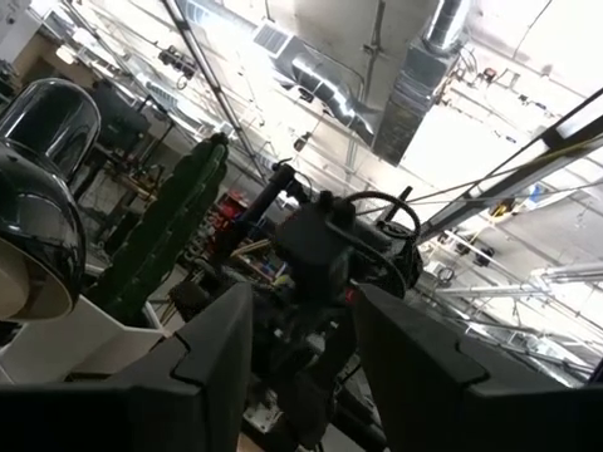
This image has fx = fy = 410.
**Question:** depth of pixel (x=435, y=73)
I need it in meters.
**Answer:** 2.78

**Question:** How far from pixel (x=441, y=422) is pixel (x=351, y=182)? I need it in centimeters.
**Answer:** 541

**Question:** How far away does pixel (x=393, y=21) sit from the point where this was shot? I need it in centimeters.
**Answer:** 308

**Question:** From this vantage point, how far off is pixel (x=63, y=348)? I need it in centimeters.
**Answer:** 38

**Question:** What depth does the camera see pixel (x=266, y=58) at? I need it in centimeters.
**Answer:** 374

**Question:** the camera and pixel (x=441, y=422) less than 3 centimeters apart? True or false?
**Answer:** false

